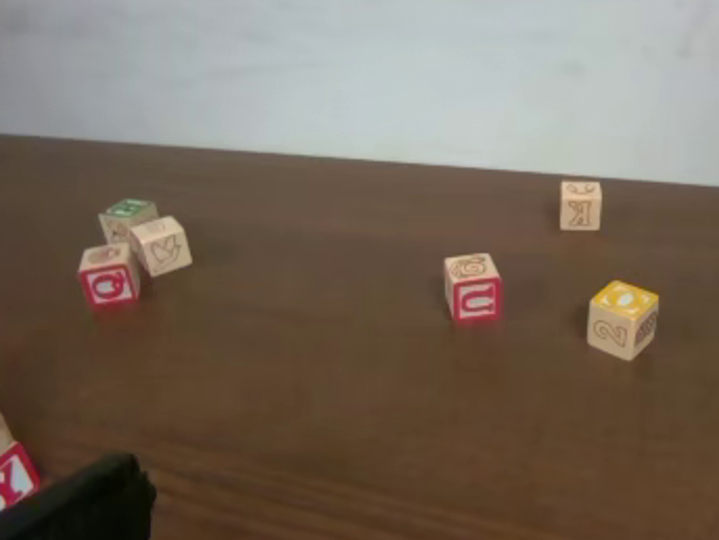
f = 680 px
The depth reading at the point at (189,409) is 0.386 m.
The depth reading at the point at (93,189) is 0.666 m.
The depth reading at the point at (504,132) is 0.604 m.
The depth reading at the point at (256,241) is 0.547 m.
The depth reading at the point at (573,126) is 0.576 m.
